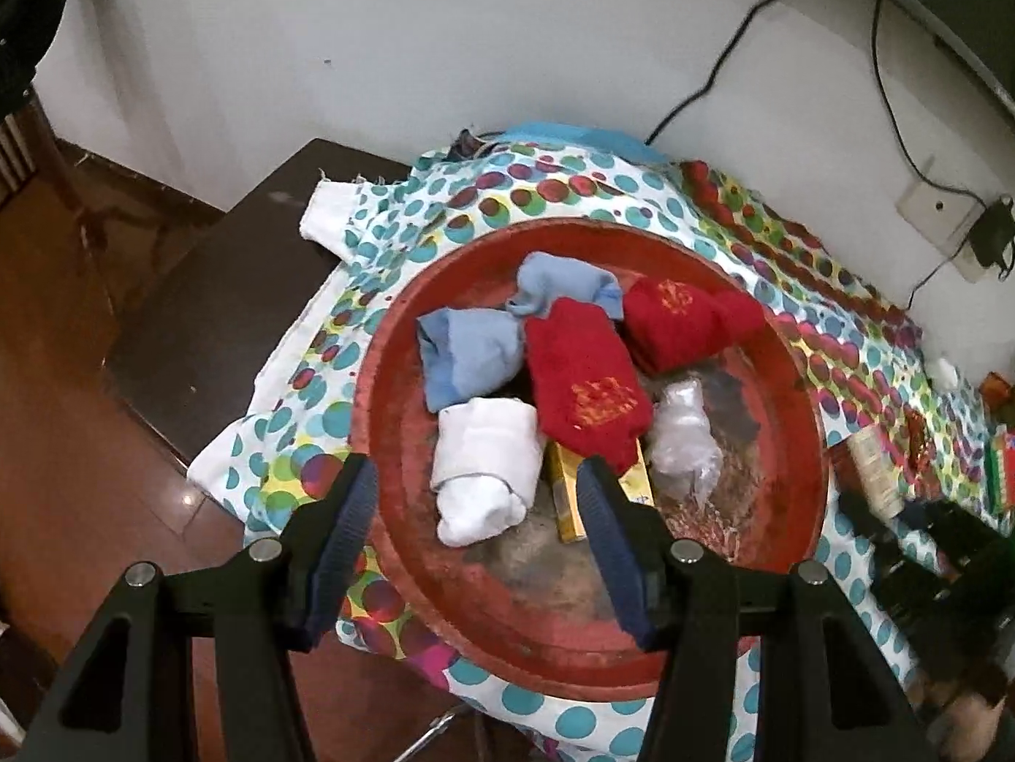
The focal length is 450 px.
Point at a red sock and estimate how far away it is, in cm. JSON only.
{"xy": [594, 406], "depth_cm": 21.1}
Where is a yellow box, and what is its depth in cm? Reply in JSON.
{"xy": [562, 462], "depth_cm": 24.2}
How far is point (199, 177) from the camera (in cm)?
96.7
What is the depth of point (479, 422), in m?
0.238
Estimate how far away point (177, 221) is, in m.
1.145
